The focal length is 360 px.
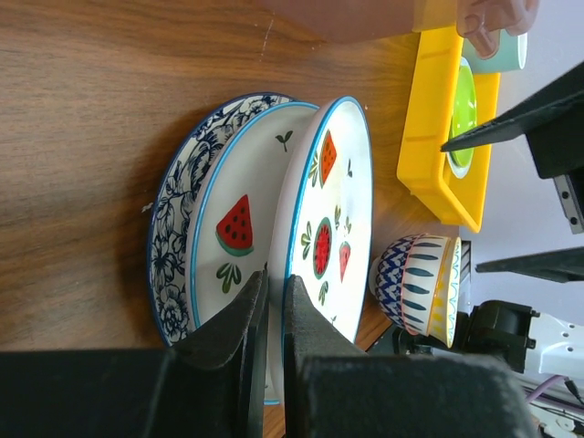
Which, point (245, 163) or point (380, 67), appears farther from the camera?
point (380, 67)

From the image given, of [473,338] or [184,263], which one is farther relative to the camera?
[473,338]

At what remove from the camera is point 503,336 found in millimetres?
458

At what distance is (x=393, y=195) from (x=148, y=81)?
1.124 ft

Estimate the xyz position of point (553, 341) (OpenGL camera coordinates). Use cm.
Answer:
(31.6, -14.8, -43.4)

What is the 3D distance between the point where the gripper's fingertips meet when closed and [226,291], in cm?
4.0

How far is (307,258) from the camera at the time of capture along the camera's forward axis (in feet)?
0.693

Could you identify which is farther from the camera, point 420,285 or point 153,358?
point 420,285

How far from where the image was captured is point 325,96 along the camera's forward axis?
1.092 ft

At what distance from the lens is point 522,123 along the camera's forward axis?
24.0 cm

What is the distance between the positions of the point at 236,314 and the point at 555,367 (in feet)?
1.616

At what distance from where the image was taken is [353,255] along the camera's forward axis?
1.041ft

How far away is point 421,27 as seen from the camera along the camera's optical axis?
245 mm

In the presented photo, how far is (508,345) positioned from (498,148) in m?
0.410

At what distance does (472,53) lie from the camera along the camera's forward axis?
1.880 ft

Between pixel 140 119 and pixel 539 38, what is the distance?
720mm

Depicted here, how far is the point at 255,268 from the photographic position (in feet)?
0.587

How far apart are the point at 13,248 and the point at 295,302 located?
0.137m

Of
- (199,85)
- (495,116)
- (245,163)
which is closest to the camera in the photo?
(245,163)

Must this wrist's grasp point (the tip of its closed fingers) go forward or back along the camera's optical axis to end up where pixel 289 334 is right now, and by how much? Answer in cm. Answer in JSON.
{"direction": "back", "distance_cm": 6.5}

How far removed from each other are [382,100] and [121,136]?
32.2 centimetres

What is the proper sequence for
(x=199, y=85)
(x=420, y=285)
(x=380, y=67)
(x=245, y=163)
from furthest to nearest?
1. (x=380, y=67)
2. (x=420, y=285)
3. (x=199, y=85)
4. (x=245, y=163)

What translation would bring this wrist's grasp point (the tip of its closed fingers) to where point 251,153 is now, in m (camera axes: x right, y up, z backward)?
(-0.016, 0.059, -0.034)

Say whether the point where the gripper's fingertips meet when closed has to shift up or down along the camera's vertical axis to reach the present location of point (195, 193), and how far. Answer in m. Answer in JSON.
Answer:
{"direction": "up", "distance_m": 0.039}

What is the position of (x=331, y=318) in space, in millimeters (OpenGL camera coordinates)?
(27, -77, -284)

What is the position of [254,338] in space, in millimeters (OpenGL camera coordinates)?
(-10, -26, -80)

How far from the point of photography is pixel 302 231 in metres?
0.198
